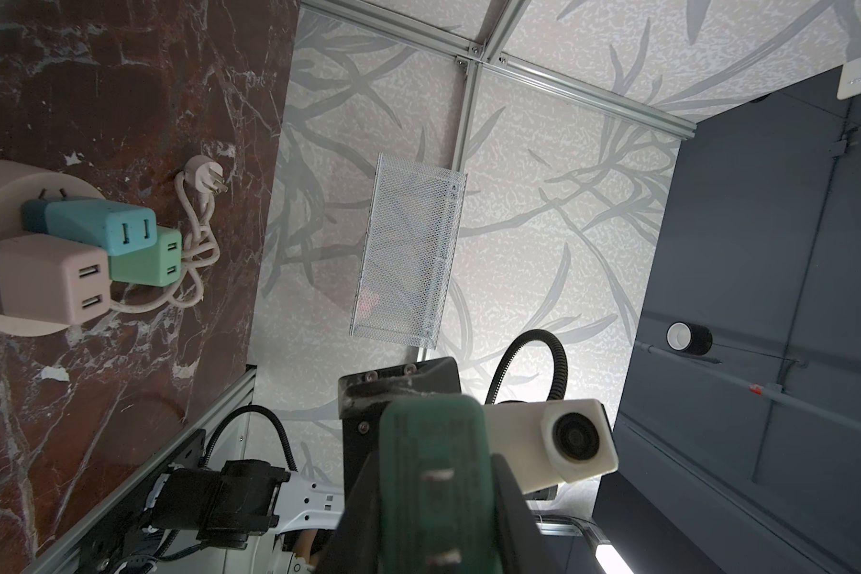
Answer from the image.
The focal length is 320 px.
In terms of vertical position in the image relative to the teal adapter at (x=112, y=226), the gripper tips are further down.
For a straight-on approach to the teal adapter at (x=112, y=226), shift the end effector 0.203 metres to the left and 0.030 metres up.
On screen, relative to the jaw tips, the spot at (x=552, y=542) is lower.
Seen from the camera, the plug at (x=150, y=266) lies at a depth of 0.243 metres.
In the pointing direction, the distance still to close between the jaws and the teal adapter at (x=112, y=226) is 0.133 metres.
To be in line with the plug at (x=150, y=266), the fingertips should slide 0.221 metres to the left.
